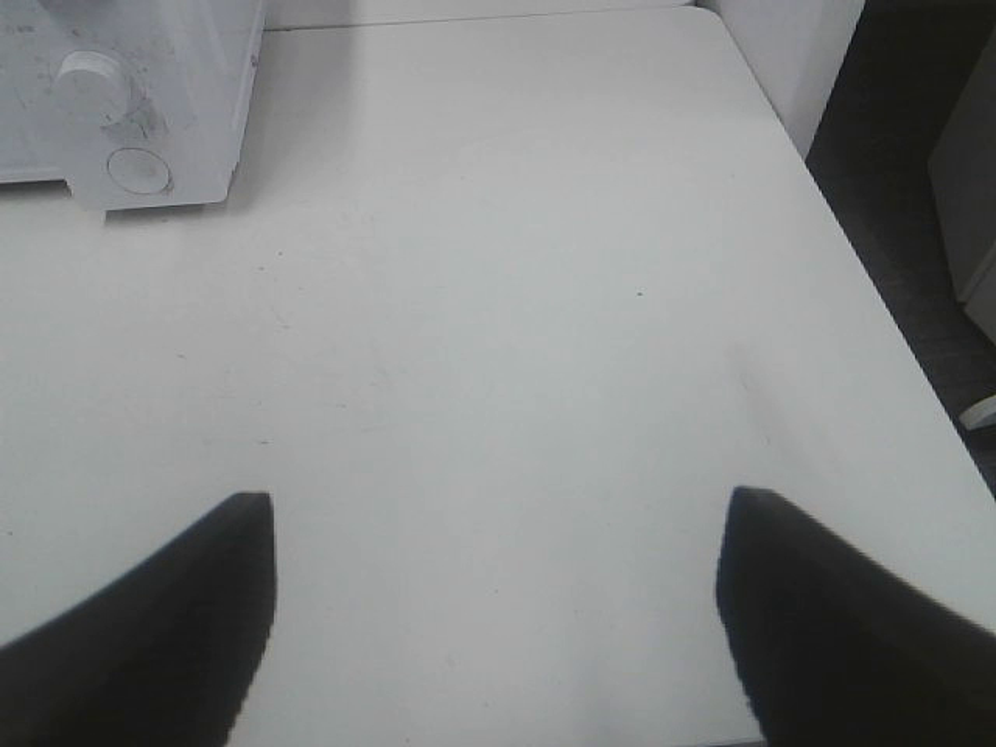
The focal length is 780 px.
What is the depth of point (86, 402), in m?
0.427
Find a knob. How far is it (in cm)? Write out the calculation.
Position in the image: (95, 92)
Opposite edges: (84, 120), (106, 55)
Apparent size = sqrt((106 - 84)^2 + (120 - 55)^2) = 69 px
True size: about 3.7 cm
Distance from the camera = focal length * true size / apparent size = 780 * 3.7 / 69 = 41.8 cm
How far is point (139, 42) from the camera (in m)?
0.416
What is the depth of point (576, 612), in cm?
35.1
